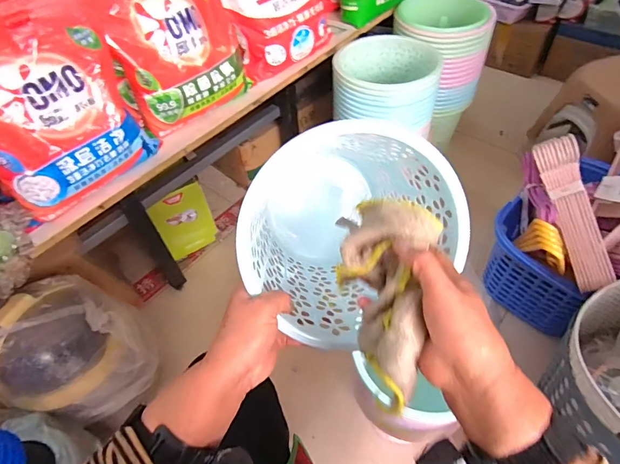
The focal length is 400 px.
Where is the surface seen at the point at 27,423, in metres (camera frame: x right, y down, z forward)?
(-0.495, 0.335, 0.694)

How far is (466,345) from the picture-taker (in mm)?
284

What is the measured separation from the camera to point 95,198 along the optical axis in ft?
2.38

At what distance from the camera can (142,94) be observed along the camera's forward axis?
749 millimetres

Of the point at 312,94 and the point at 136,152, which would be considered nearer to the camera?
the point at 136,152

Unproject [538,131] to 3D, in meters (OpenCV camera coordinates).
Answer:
(0.731, -0.323, 1.269)

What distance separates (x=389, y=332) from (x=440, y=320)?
41mm

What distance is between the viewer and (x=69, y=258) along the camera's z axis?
2.809 feet

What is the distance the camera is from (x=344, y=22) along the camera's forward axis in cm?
105.8

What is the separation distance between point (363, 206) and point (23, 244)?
0.58 meters

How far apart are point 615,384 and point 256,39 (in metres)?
0.91

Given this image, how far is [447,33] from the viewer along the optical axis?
1041 millimetres

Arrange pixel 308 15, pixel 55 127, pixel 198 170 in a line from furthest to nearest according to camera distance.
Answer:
1. pixel 198 170
2. pixel 308 15
3. pixel 55 127

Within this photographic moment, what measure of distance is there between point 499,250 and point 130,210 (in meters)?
0.95

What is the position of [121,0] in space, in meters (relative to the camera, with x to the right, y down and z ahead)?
(-0.321, -0.394, 0.674)

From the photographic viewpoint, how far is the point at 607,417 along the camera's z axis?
1.901 feet

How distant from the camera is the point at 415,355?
1.009 feet

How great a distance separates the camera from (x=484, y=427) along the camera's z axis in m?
0.27

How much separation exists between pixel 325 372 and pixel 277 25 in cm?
77.5

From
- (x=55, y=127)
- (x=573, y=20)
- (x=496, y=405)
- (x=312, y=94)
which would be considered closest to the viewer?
(x=496, y=405)

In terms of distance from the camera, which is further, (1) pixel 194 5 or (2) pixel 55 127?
(1) pixel 194 5

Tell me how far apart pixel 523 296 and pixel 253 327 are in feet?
2.68

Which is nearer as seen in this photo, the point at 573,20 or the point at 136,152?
the point at 136,152
